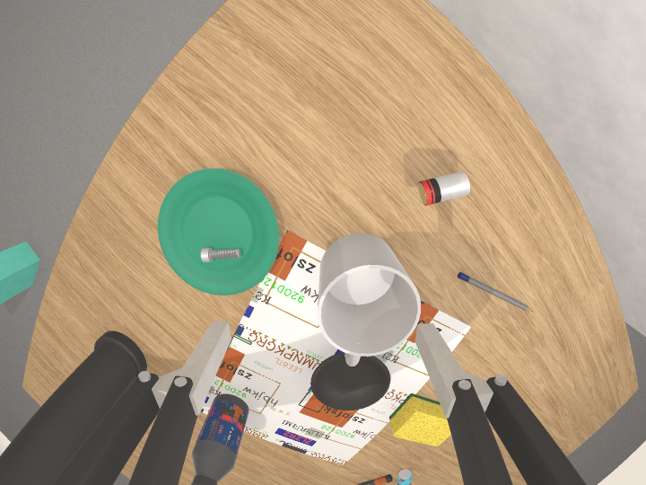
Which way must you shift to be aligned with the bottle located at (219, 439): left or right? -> Left, that's it.
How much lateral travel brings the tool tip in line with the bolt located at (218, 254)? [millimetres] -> Around 115 millimetres to the left.
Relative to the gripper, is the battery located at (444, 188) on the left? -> no
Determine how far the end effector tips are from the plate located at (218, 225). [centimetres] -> About 23.2 centimetres from the plate located at (218, 225).
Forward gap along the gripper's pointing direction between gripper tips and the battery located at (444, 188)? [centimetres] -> 18.0 centimetres ahead.
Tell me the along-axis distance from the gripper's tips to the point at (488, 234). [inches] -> About 8.0 inches.
